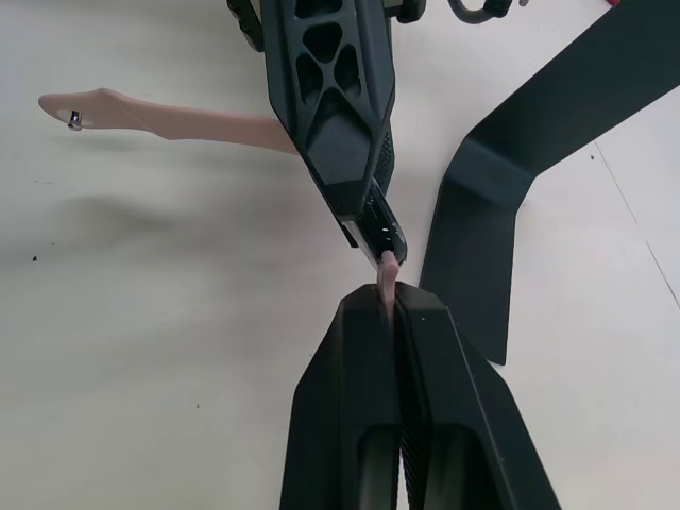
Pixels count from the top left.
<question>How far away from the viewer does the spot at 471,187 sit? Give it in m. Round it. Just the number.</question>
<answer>0.24</answer>
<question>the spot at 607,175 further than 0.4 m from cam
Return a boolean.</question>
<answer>false</answer>
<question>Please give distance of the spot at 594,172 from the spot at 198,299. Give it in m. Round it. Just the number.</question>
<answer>0.29</answer>
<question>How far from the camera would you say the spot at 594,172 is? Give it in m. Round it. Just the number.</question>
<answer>0.30</answer>
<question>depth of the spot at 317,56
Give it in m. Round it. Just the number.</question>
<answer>0.09</answer>
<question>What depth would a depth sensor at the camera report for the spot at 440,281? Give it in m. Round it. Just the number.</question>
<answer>0.21</answer>
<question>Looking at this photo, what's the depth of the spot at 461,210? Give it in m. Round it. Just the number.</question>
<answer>0.23</answer>
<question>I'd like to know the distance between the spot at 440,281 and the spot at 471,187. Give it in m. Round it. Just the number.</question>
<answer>0.07</answer>
